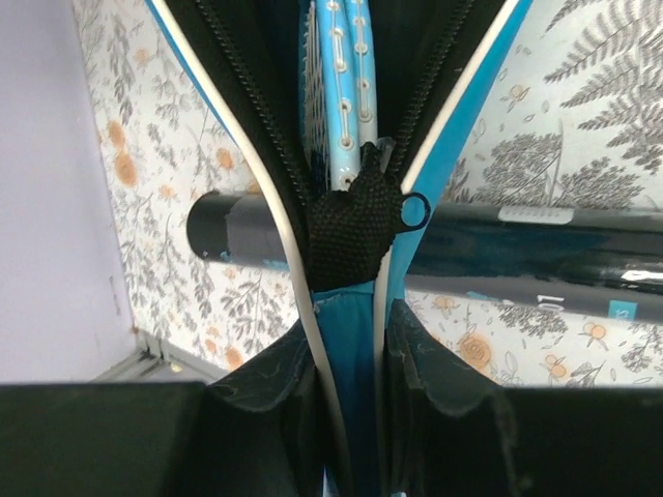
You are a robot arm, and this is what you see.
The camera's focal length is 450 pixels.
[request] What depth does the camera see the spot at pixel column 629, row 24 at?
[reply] The estimated depth of the spot at pixel column 629, row 24 from the camera is 23.9 cm.
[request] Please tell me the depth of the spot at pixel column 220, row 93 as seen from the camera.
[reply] The scene depth at the spot at pixel column 220, row 93 is 10.2 cm.
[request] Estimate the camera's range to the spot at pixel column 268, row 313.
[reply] Along the camera's viewing axis, the spot at pixel column 268, row 313 is 49.3 cm out.
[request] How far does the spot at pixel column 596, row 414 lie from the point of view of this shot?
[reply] In this image, the depth of the spot at pixel column 596, row 414 is roughly 3.1 cm.
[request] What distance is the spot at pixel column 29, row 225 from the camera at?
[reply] Seen from the camera, the spot at pixel column 29, row 225 lies at a depth of 52.5 cm.
